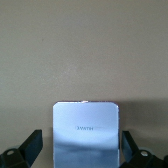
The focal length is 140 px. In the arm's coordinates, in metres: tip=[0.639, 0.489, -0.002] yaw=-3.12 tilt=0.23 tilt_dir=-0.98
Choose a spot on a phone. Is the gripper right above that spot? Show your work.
Phone: pixel (86, 134)
Where the gripper would land: (83, 133)
Offset right in the picture ≈ 0.007 m
Offset up in the picture ≈ 0.004 m
Picture right, in the arm's axes = (cos(yaw), sin(yaw)) = (cos(-3.12), sin(-3.12)) = (-1.000, -0.022)
Picture up, in the arm's axes = (-sin(yaw), cos(yaw)) = (0.022, -1.000)
Move = offset right · picture right + offset up · picture up = 0.007 · (-1.000, -0.022) + 0.004 · (0.022, -1.000) = (-0.007, -0.004) m
Goal = tip + move = (0.639, 0.489) + (-0.007, -0.004) = (0.632, 0.485) m
Distance to move = √((-0.007)² + (-0.004)²) = 0.008 m
Lined up (within 0.02 m)? 0.008 < 0.02, so yes
